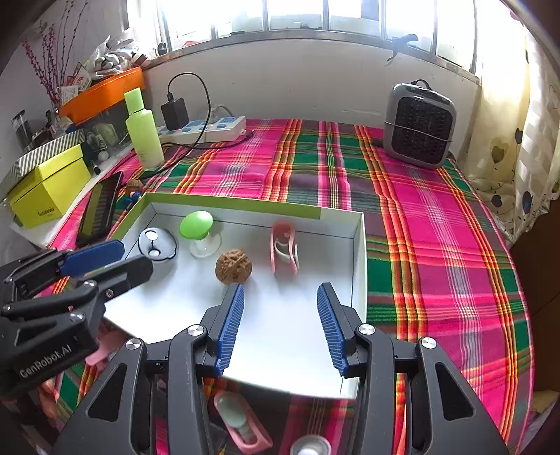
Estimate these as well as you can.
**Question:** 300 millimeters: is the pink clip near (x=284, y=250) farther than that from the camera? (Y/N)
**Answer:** N

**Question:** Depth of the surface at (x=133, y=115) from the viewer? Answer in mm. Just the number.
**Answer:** 251

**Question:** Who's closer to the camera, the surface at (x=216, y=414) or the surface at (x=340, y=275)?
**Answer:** surface at (x=216, y=414)

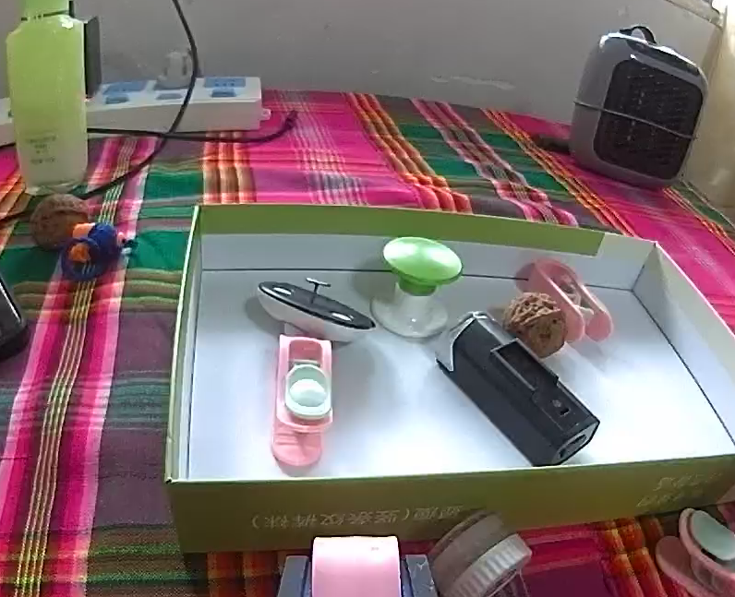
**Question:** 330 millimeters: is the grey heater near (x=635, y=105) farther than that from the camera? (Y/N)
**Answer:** Y

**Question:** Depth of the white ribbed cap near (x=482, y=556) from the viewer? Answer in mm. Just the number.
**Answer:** 134

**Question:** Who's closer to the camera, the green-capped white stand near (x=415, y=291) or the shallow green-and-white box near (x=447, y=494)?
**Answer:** shallow green-and-white box

